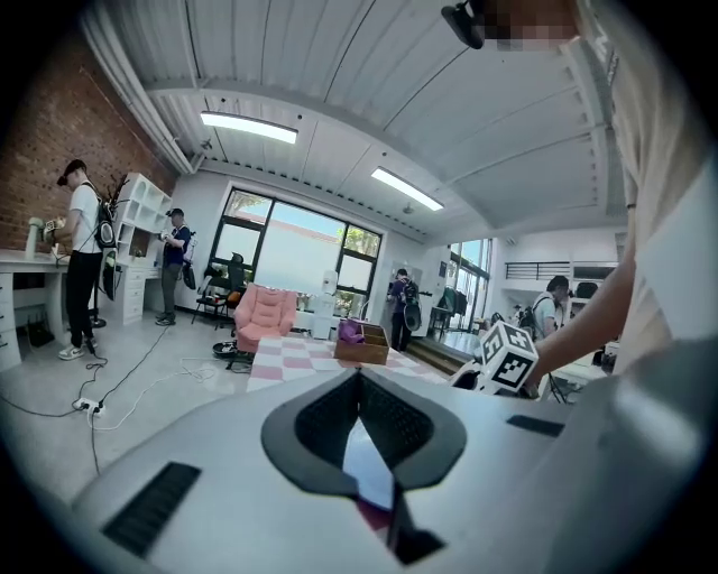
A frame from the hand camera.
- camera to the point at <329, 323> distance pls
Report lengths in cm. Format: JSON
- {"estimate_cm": 321.8}
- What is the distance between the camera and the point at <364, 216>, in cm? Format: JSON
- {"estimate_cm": 364.4}
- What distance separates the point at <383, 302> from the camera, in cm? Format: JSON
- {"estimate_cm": 360.4}
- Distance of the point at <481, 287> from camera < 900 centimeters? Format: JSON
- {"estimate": true}
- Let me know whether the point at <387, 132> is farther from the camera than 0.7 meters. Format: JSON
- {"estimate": true}
